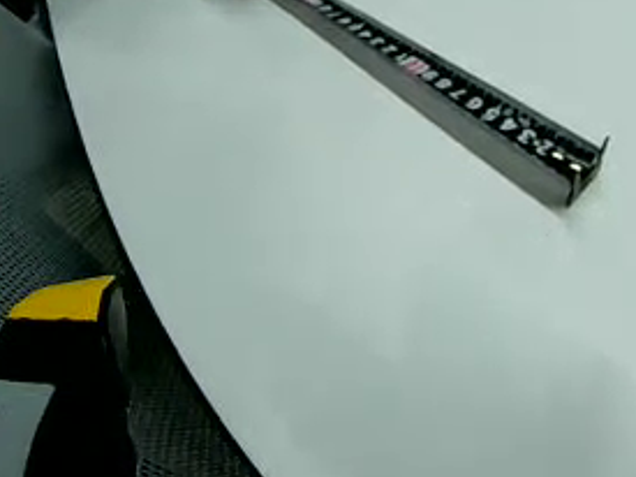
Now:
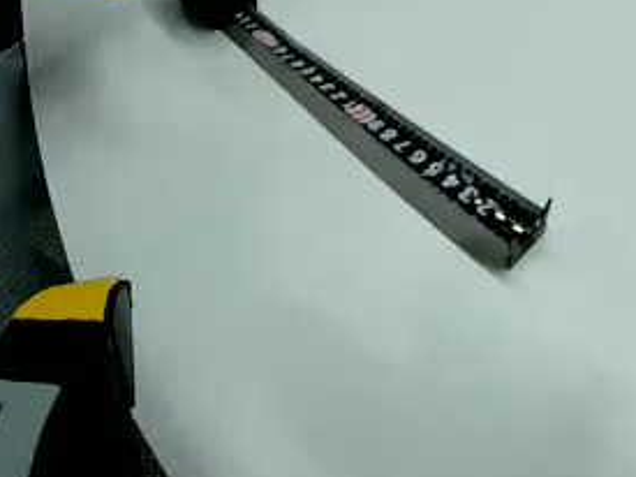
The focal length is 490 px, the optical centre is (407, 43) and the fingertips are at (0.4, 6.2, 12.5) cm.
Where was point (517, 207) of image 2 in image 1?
[575, 146]
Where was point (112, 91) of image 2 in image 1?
[146, 53]
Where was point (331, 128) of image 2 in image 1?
[383, 80]
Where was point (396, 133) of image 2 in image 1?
[451, 82]
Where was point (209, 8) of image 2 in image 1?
out of view
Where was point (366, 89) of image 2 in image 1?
[416, 42]
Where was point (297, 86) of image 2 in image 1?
[344, 42]
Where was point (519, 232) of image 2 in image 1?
[577, 170]
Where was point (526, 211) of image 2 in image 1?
[583, 150]
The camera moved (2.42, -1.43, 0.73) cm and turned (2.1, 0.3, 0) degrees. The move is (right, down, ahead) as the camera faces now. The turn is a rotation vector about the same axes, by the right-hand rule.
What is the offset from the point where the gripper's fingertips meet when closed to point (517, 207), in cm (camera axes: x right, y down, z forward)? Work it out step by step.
Same point in image 1: (575, 146)
Lens distortion: small
Corrected for the turn = (575, 146) rotated by (-2.1, -0.3, 0) degrees = (574, 165)
Parallax in x = 574 - 517 = 57 px
Pixels from centre = 574 - 407 = 167 px
Depth = (focal length * move right - pixels from centre * move ahead) / parallax = (490 * 2.42 - 167 * 0.73) / 57 = (1185.8 - 121.91) / 57 = 1063.89 / 57 = 18.7 cm
Right of the camera: about 4.5 cm
Down from the camera: about 6.7 cm
Offset = (right, down, depth) - fingertips = (4.5, 6.7, 18.7) - (0.4, 6.2, 12.5) = (4.1, 0.5, 6.2) cm
Is that point where the fingertips would close? no
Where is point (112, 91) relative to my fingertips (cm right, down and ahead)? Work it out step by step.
Same point in image 1: (146, 53)
Lens distortion: too large to triangulate
Depth by eye: about 28.2 cm
Right of the camera: about -19.6 cm
Down from the camera: about 3.2 cm
Offset = (right, down, depth) - fingertips = (-19.6, 3.2, 28.2) - (0.4, 6.2, 12.5) = (-20.0, -3.0, 15.7) cm
Is that point where the fingertips would close? no
